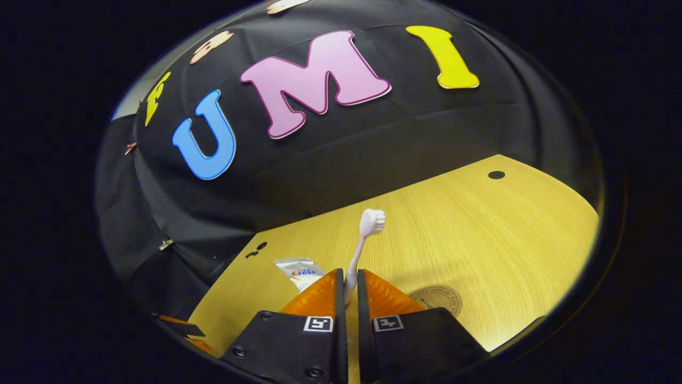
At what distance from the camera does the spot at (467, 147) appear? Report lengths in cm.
42.1 cm
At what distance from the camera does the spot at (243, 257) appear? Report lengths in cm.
56.3 cm
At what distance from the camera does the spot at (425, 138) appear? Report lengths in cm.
42.5 cm
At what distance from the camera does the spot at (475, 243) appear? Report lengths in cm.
20.8 cm
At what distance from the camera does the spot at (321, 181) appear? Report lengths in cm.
52.0 cm
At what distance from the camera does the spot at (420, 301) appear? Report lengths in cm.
17.5 cm
